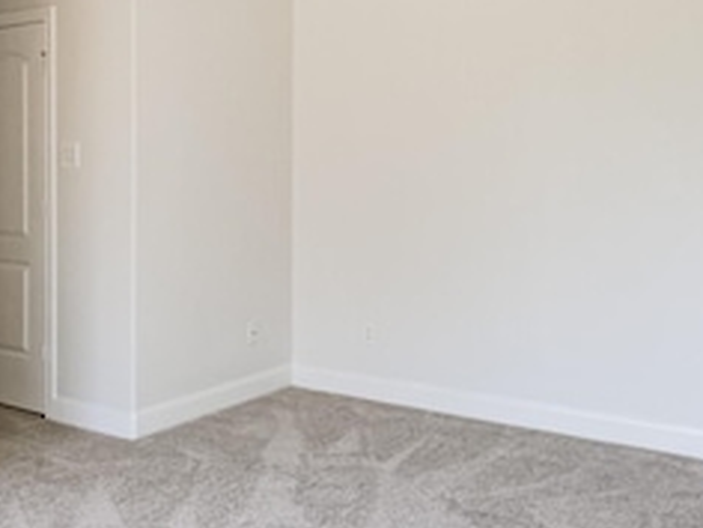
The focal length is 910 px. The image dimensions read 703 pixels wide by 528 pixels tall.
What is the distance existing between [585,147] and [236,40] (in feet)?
6.20

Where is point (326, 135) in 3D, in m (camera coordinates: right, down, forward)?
(-0.15, -0.74, 5.09)

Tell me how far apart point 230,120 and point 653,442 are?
2.58m

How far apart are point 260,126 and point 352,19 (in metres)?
0.78

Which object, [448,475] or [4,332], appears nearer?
[448,475]

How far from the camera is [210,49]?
4593mm

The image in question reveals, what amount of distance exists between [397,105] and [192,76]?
3.63 ft

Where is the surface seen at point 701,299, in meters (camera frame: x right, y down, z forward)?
(1.52, 0.14, 4.06)

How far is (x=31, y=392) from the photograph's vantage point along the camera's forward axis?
4722mm

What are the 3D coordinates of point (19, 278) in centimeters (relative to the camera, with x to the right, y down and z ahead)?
(-174, 7, 473)

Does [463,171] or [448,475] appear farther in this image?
[463,171]

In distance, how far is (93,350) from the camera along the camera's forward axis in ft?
14.6

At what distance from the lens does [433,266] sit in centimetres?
480

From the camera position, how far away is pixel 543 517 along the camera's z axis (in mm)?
3458

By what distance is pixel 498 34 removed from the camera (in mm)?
4460

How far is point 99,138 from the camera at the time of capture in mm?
4327

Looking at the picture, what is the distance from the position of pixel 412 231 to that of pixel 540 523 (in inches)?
73.1

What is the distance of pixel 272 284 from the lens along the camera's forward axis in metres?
5.15

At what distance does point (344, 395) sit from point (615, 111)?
211 cm

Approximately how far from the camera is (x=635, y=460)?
4084 mm
